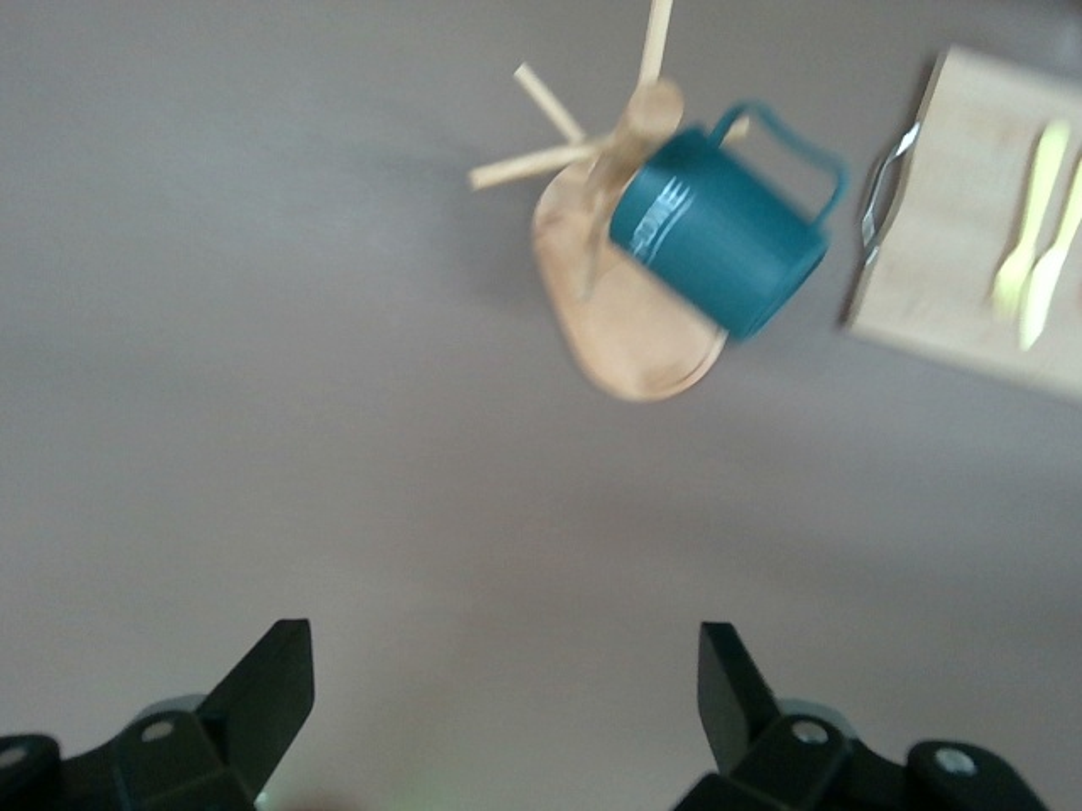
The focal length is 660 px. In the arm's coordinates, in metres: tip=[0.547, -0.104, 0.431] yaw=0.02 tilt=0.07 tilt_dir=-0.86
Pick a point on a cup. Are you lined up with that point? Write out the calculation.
Cup: pixel (697, 218)
Going straight down, the gripper lands at: (515, 414)
Gap right in the picture ~ 0.098 m
Gap up in the picture ~ 0.135 m
Picture right, in the arm's axes = (cos(yaw), sin(yaw)) = (cos(0.02), sin(0.02)) = (1.000, 0.020)
Picture up, in the arm's axes = (-sin(yaw), cos(yaw)) = (-0.020, 1.000)
Move = gap right * picture right + gap up * picture up = 0.098 * (1.000, 0.020) + 0.135 * (-0.020, 1.000) = (0.095, 0.137) m
Target = tip + move = (0.547, -0.104) + (0.095, 0.137) = (0.642, 0.033) m
Distance to move = sqrt(0.095**2 + 0.137**2) = 0.167 m
Lined up (within 0.02 m)? 0.167 >= 0.02, so no
